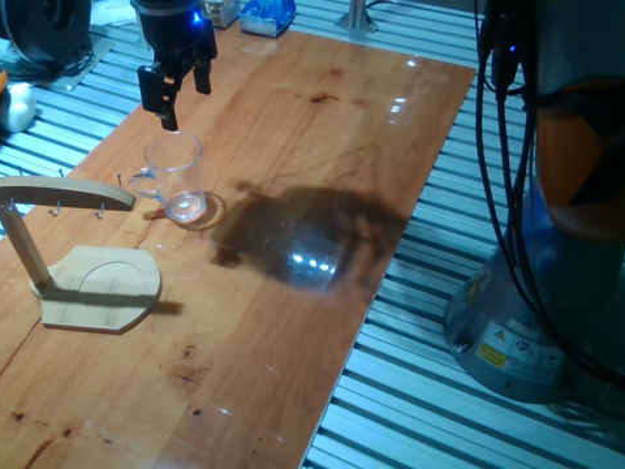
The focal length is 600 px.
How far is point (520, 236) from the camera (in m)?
0.67
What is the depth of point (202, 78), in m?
0.84
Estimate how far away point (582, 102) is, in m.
0.46
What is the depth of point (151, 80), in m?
0.72
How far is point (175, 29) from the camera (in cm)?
70.5
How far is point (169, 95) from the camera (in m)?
0.76
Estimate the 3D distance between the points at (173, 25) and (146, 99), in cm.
10.0
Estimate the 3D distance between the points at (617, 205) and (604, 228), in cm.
2.4
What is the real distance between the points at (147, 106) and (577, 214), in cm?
50.3
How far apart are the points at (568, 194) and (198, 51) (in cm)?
48.3
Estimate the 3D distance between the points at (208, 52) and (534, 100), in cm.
46.7
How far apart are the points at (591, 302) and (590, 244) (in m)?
0.16
